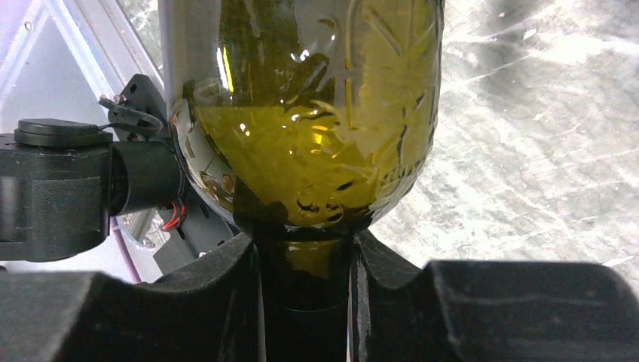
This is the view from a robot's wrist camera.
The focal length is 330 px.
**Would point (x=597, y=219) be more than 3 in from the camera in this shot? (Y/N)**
Y

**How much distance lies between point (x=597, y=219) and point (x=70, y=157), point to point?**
They're about 315 mm apart.

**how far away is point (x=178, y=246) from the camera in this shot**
Point (x=178, y=246) sits about 324 mm away.

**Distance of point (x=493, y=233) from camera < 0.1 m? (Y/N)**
N

